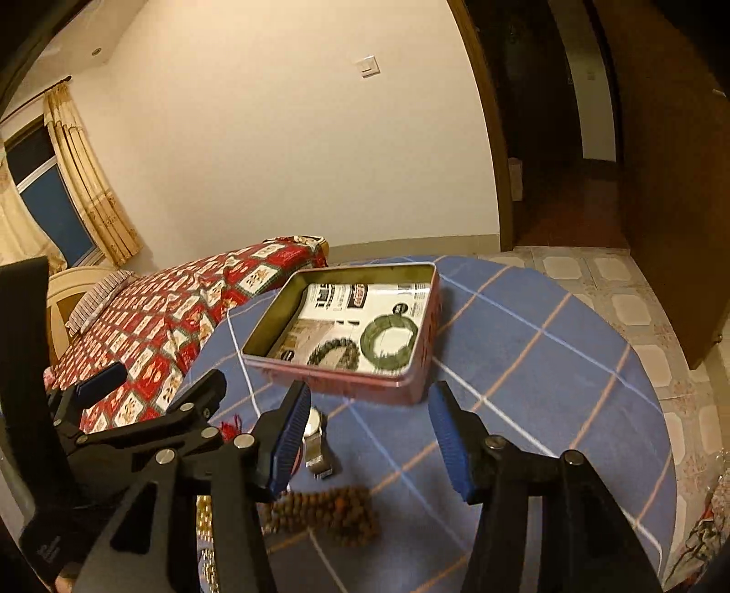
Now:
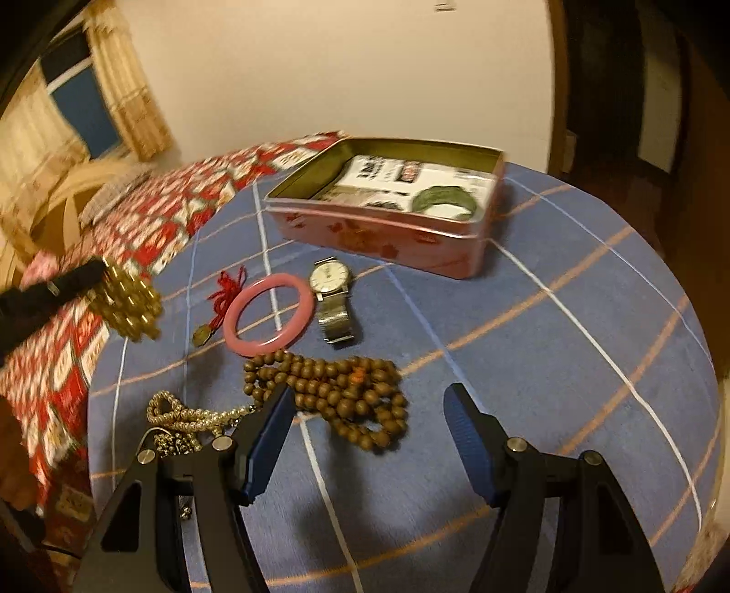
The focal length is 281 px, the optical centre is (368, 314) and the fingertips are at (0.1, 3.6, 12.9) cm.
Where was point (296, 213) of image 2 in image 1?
[270, 368]
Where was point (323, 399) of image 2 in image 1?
[320, 520]
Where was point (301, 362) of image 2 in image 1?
[300, 496]
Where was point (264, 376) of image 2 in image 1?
[276, 508]
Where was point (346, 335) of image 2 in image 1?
[327, 469]
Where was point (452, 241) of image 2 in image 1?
[394, 388]
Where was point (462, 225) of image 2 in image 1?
[397, 377]
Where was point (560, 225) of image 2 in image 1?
[494, 324]
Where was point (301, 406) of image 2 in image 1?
[307, 524]
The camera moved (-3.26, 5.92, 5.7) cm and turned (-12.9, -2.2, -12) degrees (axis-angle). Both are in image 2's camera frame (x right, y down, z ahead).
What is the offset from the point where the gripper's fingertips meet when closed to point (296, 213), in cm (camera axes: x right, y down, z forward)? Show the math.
In image 1: (270, 368)
Lens distortion: too large to triangulate
Estimated depth ≈ 22.7 cm
Right of the camera ≈ -6.2 cm
Down from the camera ≈ -8.8 cm
Offset = (right, down, depth) − fingertips = (-6.2, -8.8, 22.7) − (0.1, 3.6, 12.9) = (-6.3, -12.4, 9.8) cm
Between the fingers? no
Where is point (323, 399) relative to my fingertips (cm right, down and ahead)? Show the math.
In image 1: (320, 520)
Lens distortion: too large to triangulate
Estimated depth ≈ 13.9 cm
Right of the camera ≈ -2.3 cm
Down from the camera ≈ 4.4 cm
Offset = (right, down, depth) − fingertips = (-2.3, 4.4, 13.9) − (0.1, 3.6, 12.9) = (-2.4, 0.8, 1.0) cm
Between the fingers? maybe
